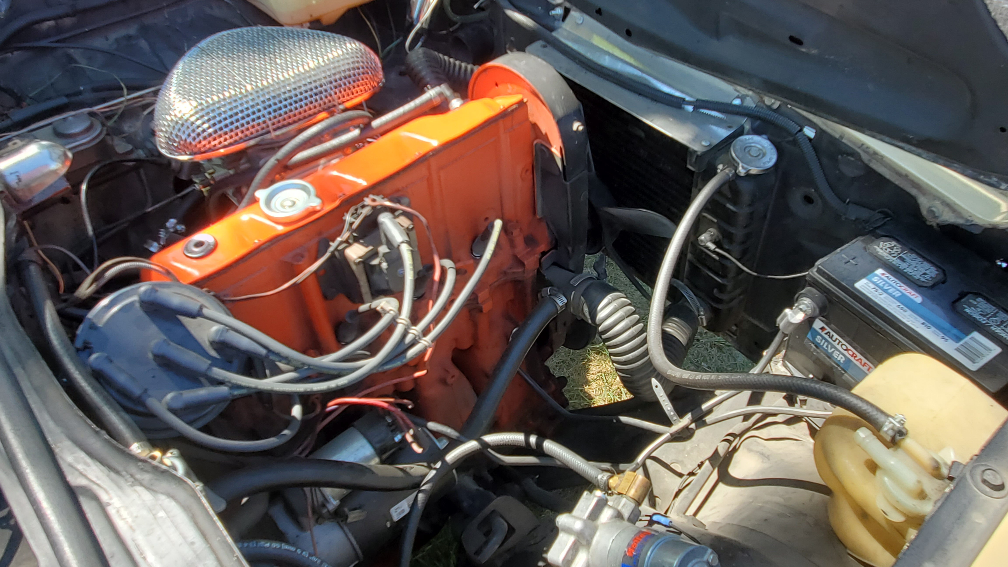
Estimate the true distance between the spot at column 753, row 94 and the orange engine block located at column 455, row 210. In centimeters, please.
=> 40.1 cm
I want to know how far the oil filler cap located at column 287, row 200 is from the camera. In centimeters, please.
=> 82.0 cm
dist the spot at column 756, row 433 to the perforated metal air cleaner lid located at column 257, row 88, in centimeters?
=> 69.1 cm
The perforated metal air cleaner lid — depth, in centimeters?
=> 87.2 cm
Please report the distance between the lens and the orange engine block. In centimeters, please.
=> 94.8 cm
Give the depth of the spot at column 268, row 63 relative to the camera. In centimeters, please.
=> 89.6 cm
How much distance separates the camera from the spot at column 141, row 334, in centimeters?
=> 71.2 cm
